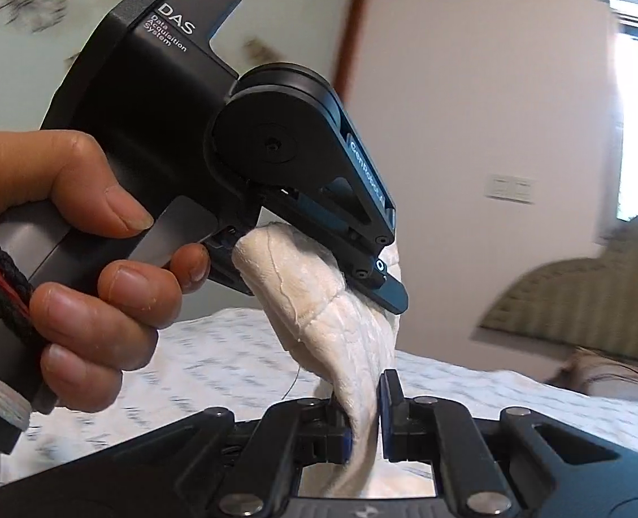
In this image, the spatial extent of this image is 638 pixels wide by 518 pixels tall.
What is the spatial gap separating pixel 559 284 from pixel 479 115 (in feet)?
2.447

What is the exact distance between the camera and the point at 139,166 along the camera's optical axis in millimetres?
143

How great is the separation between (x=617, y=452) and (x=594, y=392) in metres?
1.137

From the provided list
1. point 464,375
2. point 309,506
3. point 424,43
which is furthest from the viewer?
point 424,43

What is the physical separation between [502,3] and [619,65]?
58.2 centimetres

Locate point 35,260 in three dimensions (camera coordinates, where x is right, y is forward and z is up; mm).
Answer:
(-95, 118, 1)

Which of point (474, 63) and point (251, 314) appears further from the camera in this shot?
point (474, 63)

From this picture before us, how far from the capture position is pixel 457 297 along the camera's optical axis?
1.568 m

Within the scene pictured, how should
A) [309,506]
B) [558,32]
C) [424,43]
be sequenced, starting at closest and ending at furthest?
[309,506], [558,32], [424,43]

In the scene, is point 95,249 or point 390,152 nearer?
point 95,249

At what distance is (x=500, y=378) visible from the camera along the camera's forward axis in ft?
2.293

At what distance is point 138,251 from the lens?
13.9 cm

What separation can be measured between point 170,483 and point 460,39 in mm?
1933

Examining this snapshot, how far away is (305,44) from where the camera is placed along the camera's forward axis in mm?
1562

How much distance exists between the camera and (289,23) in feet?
4.708

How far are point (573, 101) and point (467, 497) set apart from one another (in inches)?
69.78

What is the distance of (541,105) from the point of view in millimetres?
1436

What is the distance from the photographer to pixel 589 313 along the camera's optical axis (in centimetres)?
127.6

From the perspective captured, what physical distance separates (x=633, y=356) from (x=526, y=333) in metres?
0.432

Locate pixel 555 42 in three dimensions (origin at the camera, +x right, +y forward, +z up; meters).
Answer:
(0.955, 1.399, 0.933)

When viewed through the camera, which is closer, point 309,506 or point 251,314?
point 309,506

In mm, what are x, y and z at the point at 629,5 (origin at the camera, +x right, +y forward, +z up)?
(1298, 1217, 1152)

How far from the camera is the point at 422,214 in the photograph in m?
1.651
